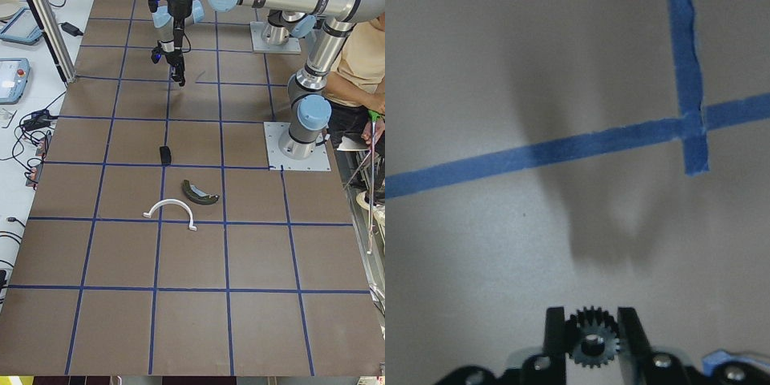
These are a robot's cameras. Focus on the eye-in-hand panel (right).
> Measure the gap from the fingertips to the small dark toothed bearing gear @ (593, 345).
0.009 meters
